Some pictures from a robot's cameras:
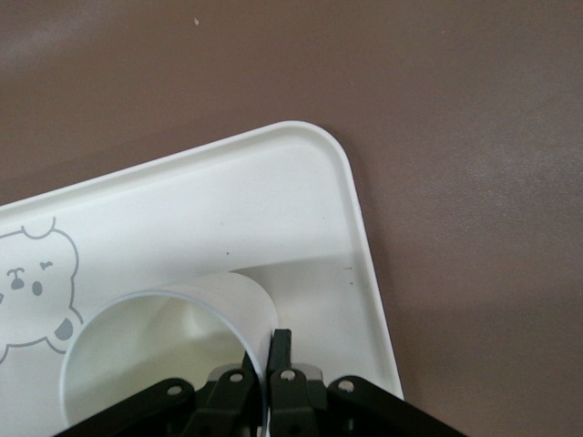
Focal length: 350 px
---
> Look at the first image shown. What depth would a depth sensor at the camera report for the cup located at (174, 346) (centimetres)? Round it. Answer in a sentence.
The z-distance from the camera to the cup located at (174, 346) is 18 centimetres.
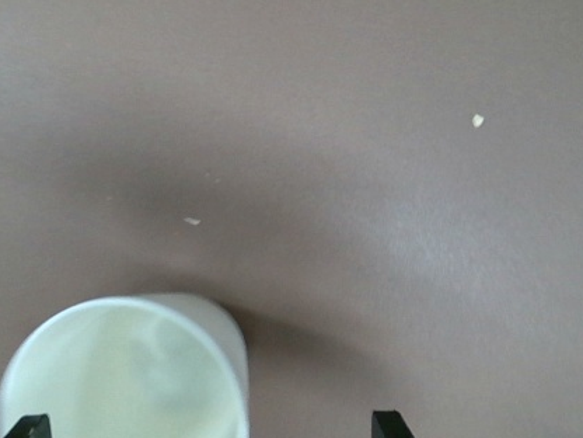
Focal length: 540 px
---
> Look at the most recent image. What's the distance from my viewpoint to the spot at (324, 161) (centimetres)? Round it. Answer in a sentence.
The z-distance from the camera to the spot at (324, 161) is 24 centimetres.
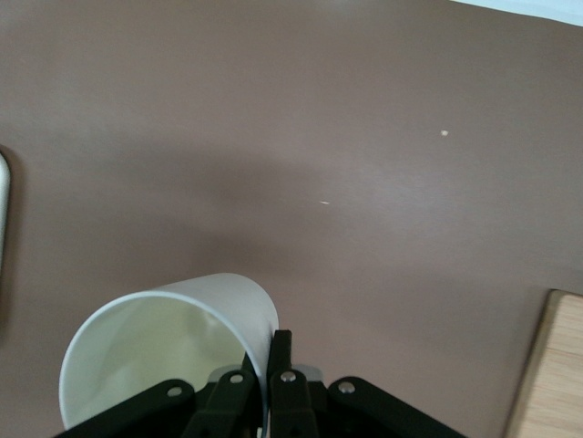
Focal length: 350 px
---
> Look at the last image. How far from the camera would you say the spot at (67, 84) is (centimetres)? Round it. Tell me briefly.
The spot at (67, 84) is at a depth of 34 centimetres.
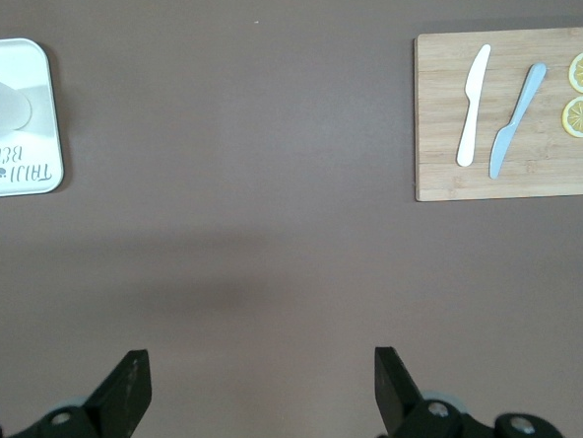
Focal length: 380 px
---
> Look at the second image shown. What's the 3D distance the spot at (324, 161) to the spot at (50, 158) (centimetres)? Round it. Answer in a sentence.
The distance separating the spot at (324, 161) and the spot at (50, 158) is roughly 12 centimetres.
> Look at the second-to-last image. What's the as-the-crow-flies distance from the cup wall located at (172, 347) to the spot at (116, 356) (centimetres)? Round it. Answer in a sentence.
The distance of the cup wall located at (172, 347) from the spot at (116, 356) is about 4 centimetres.
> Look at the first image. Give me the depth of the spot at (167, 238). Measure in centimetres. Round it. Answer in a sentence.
Measured from the camera, the spot at (167, 238) is 22 centimetres away.
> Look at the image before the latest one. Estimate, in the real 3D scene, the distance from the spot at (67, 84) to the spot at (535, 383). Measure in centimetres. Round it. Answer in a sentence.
Measured point to point, the spot at (67, 84) and the spot at (535, 383) are 53 centimetres apart.
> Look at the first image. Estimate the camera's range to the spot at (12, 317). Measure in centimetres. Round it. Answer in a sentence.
Looking through the camera, the spot at (12, 317) is about 24 centimetres away.
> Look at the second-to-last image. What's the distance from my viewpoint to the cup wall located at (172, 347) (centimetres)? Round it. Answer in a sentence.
The cup wall located at (172, 347) is at a depth of 18 centimetres.
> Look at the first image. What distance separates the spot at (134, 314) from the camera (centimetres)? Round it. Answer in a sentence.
The camera is separated from the spot at (134, 314) by 15 centimetres.
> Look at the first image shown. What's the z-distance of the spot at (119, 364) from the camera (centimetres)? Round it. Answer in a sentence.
The photo places the spot at (119, 364) at a depth of 14 centimetres.
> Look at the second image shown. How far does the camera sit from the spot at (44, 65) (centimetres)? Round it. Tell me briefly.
The camera depth at the spot at (44, 65) is 24 centimetres.
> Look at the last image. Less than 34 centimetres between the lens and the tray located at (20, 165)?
no
